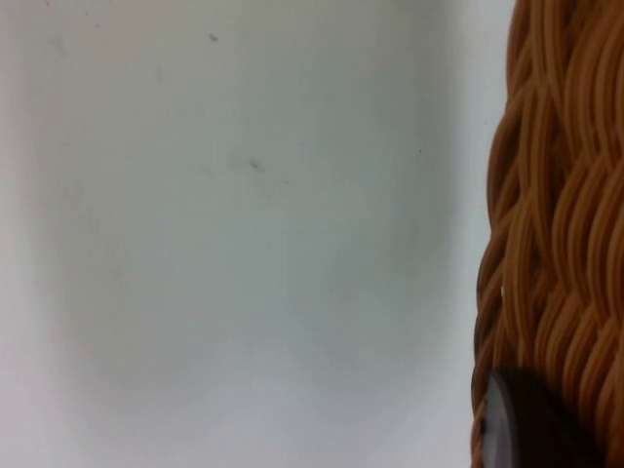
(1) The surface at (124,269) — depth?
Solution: 271 millimeters
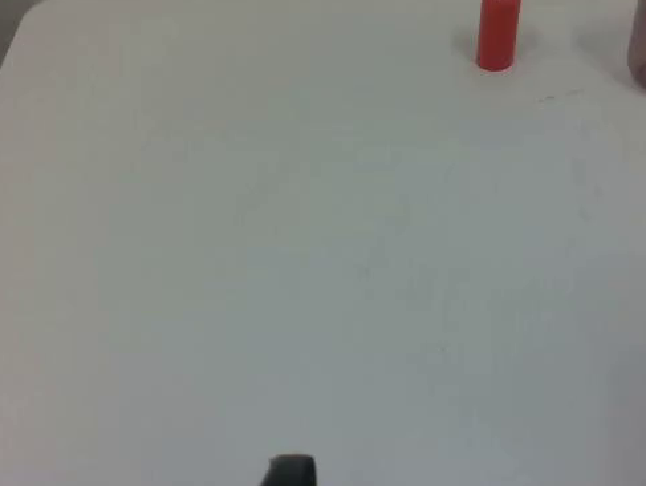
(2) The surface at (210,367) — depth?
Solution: 471 millimeters
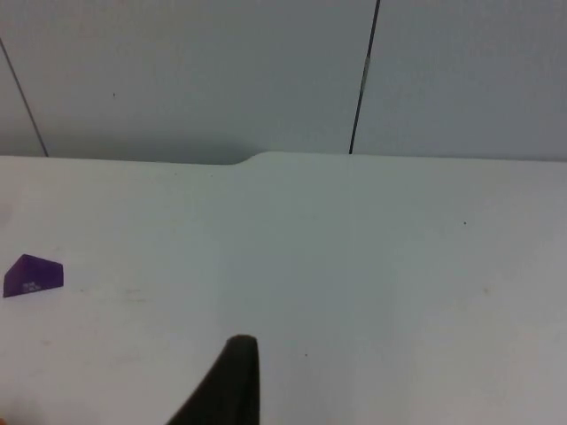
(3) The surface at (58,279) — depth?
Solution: 575 millimeters
